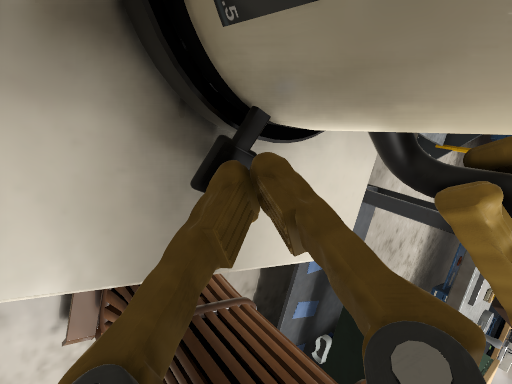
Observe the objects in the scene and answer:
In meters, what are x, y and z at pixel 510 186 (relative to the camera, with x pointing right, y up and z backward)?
(0.126, 0.003, -0.145)

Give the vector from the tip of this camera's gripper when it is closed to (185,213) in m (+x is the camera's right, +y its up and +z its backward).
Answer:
(-0.041, -0.017, -0.035)

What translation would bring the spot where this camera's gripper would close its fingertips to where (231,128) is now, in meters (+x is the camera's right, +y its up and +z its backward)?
(-0.013, 0.029, -0.018)

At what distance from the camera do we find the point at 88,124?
12.7 centimetres

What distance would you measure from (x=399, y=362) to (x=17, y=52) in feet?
0.489

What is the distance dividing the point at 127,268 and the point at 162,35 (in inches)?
4.59

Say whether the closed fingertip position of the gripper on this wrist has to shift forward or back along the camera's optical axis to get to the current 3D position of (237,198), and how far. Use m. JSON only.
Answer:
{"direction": "back", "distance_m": 0.021}

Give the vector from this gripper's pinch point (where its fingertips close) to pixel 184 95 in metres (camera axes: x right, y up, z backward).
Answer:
(-0.034, 0.042, -0.006)

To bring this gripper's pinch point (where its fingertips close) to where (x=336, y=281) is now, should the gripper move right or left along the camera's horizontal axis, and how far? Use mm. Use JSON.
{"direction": "right", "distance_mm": 22}

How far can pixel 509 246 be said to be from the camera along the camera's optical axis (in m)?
0.142

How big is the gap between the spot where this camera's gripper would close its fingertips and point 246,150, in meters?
0.018

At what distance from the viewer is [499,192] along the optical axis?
13.6 centimetres

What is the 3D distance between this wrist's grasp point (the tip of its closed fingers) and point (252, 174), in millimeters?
15

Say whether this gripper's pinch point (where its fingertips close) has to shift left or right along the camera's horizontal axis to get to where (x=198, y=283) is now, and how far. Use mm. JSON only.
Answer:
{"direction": "left", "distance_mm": 19}

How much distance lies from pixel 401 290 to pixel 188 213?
0.130m

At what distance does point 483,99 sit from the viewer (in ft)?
0.237

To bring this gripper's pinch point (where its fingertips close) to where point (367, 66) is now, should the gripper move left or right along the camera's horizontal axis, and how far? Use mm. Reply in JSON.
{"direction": "right", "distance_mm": 31}

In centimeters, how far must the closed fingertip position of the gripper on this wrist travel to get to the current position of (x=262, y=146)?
6.3

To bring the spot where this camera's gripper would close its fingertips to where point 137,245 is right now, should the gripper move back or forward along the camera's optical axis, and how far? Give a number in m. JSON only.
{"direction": "forward", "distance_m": 0.022}

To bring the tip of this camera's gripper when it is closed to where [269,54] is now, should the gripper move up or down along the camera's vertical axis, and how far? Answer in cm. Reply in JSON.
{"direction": "up", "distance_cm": 4.1}
